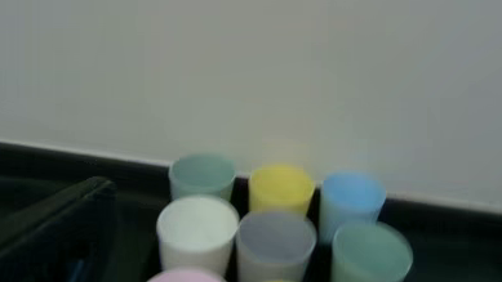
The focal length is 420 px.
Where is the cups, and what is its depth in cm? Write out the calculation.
Pixel: (272, 241)
Opposite edges: (236, 252), (314, 249)
Span in pixels = sqrt((314 - 236)**2 + (252 - 249)**2) = 78 px
Actual span ~ 7.8 cm
Distance from the camera = focal length * actual span / span in pixels = 420 * 7.8 / 78 = 42.0 cm
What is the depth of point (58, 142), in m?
0.570
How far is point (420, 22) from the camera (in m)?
0.488
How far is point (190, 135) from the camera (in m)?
0.556
